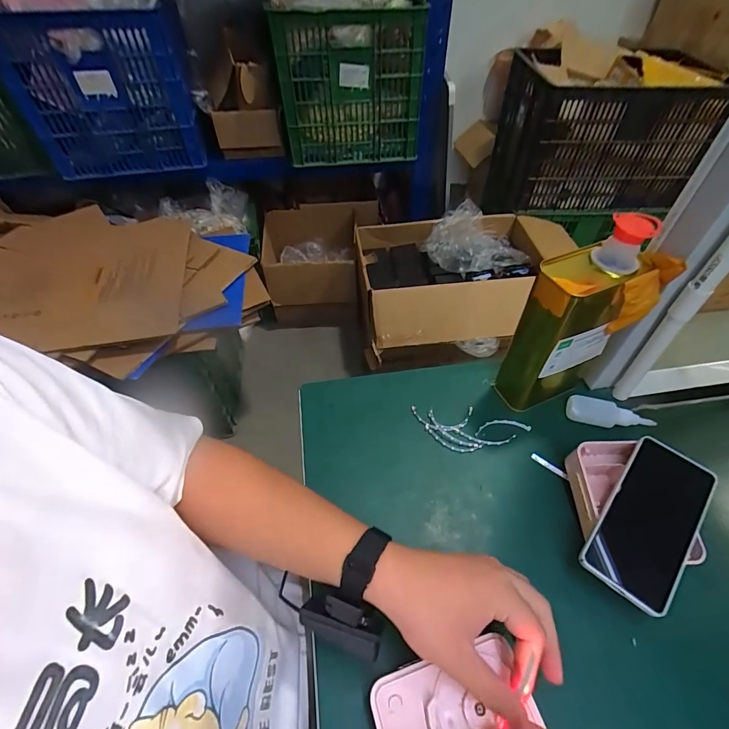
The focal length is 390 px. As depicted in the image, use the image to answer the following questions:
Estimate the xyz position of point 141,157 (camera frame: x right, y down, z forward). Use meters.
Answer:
(-0.695, -0.642, 1.290)

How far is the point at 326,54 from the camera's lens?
3.668ft

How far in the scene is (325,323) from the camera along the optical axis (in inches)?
64.55

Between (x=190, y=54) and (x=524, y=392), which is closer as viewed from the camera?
(x=524, y=392)

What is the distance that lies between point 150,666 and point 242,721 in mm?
119

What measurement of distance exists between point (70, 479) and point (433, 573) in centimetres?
26.5

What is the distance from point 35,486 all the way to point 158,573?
110 millimetres

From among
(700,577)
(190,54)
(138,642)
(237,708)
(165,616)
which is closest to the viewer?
(138,642)

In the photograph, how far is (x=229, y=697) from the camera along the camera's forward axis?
0.311 meters

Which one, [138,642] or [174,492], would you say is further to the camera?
[174,492]

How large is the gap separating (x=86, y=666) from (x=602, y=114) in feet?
5.337

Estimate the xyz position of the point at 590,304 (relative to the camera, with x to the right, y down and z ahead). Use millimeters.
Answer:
(229, -59, 384)

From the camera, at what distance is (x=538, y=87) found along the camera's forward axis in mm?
1252

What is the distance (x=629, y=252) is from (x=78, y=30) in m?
1.412

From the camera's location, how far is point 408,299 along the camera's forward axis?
1217 mm

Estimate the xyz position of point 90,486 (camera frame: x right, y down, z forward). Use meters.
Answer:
(-0.180, 0.082, 0.260)

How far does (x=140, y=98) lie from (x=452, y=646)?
1503 millimetres

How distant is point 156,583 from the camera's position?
11.04 inches

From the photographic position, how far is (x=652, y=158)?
1.293 metres

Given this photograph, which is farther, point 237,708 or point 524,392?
point 524,392

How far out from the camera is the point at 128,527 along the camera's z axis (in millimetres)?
278

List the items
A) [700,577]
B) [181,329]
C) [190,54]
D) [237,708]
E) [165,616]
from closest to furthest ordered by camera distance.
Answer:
[165,616] → [237,708] → [700,577] → [181,329] → [190,54]

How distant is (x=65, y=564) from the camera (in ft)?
0.737
